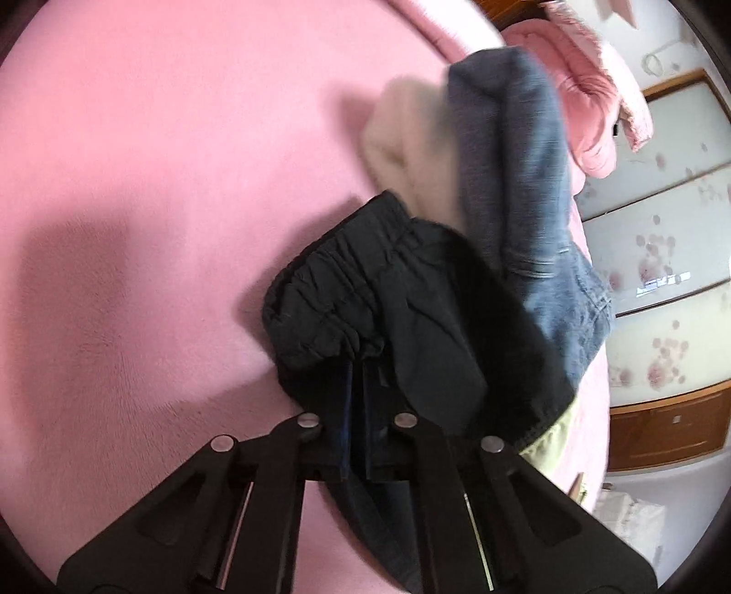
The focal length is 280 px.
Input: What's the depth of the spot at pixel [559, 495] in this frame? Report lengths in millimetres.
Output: 44 mm.
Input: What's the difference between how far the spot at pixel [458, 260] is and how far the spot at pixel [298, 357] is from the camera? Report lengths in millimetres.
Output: Depth difference is 22 mm.
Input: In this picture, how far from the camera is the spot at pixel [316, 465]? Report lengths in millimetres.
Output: 64 mm.
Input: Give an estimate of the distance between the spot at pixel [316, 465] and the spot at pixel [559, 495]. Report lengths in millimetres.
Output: The distance is about 66 mm.
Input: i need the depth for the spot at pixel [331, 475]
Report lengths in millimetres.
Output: That's 64 mm.
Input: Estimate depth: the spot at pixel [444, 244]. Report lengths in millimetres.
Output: It's about 135 mm away.
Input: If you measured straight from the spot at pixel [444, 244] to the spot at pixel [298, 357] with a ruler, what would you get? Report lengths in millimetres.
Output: About 88 mm apart.
